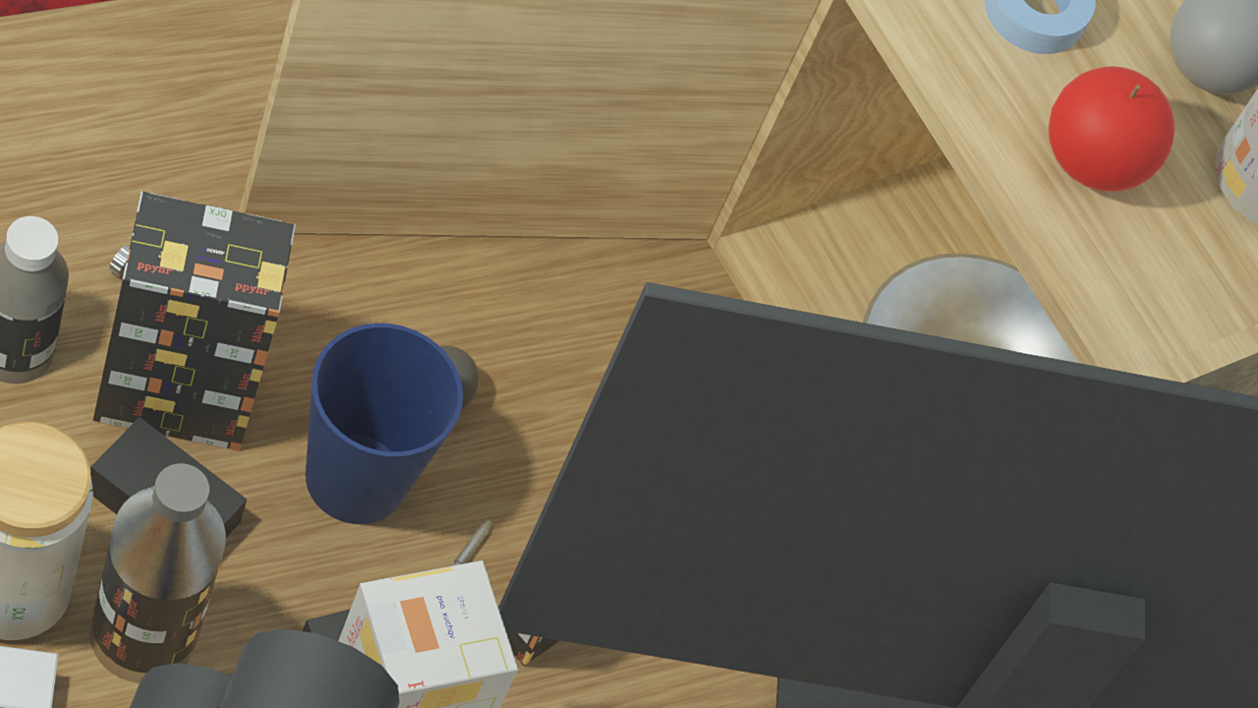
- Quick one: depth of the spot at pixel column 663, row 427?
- The camera is 1.84 meters from the spot at pixel column 663, row 427.
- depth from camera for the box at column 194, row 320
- Approximately 2.06 meters.
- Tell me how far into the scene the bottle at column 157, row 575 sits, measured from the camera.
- Close to 1.98 meters.
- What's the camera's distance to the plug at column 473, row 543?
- 2.19 meters, roughly.
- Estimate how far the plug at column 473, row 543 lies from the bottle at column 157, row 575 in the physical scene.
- Looks like 0.27 meters.
